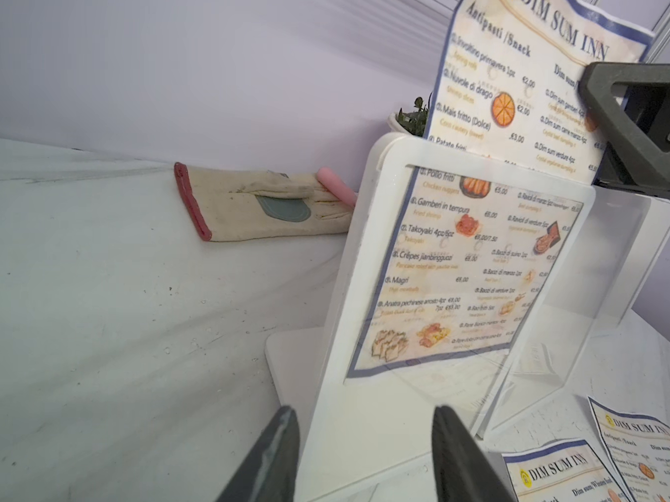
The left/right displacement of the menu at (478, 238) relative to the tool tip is 5.7 centimeters right.
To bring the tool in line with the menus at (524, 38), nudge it right.
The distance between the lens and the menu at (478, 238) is 17.6 centimeters.
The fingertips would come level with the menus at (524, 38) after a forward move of 11.0 centimeters.
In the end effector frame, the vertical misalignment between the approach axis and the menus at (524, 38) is 9.4 centimeters up.
